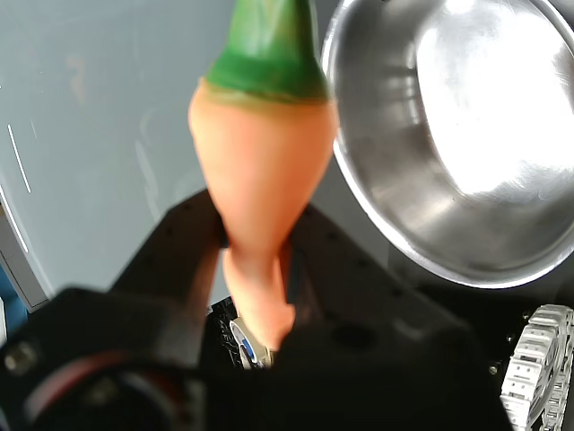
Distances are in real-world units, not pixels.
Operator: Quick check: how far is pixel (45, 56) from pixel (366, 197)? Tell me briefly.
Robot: I'd say 39 cm.
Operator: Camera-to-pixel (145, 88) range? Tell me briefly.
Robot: 43 cm, roughly.
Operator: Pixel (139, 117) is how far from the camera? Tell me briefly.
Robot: 44 cm.
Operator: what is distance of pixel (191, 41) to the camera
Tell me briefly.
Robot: I'd say 43 cm.
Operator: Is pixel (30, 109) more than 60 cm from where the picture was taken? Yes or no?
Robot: No.
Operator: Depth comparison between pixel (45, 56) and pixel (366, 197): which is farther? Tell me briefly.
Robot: My answer is pixel (45, 56).
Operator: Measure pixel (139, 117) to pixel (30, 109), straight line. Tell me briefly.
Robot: They're about 15 cm apart.
